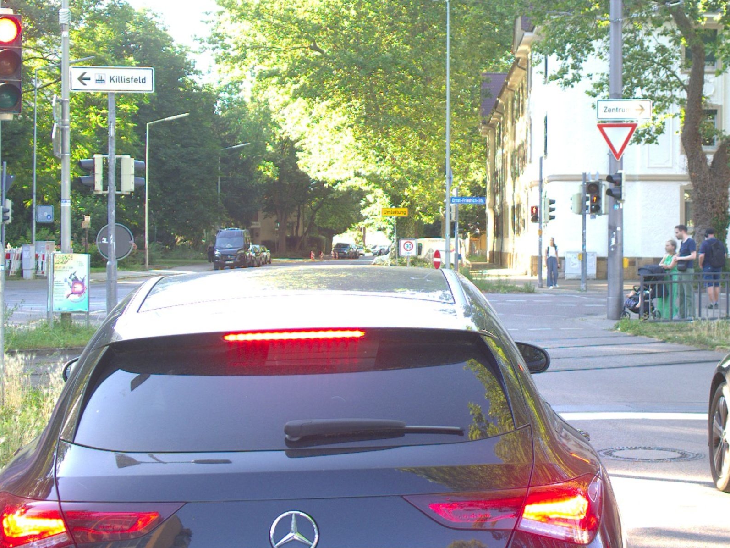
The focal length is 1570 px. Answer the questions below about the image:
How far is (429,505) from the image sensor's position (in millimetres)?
3699

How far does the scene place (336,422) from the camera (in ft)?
12.6

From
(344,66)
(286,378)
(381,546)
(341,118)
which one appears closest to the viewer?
(381,546)

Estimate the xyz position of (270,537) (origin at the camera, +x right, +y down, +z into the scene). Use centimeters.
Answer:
(-22, 60, 360)

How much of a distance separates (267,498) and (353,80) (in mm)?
58664

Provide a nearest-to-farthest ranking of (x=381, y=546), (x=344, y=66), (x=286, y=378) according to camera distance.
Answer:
(x=381, y=546)
(x=286, y=378)
(x=344, y=66)

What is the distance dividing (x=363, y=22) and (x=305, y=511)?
190 ft

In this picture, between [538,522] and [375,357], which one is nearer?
[538,522]

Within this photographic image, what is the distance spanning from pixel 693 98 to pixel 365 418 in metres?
46.0

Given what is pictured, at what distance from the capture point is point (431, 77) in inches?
2519

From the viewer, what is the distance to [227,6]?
217 feet

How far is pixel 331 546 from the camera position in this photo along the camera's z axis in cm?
363

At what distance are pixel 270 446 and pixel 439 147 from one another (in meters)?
63.6

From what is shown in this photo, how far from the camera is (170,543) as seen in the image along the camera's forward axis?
3.58 meters

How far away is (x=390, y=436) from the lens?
150 inches

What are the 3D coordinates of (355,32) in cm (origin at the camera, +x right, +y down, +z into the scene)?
(-39, -957, 6269)

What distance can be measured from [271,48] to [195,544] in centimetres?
6667

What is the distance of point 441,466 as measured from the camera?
3.74 meters

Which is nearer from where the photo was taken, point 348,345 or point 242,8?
point 348,345

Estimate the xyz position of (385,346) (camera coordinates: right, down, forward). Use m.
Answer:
(0.06, 0.19, 4.17)

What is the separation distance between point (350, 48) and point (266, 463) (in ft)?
199

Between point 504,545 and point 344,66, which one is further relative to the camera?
point 344,66

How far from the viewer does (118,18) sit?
66.0m
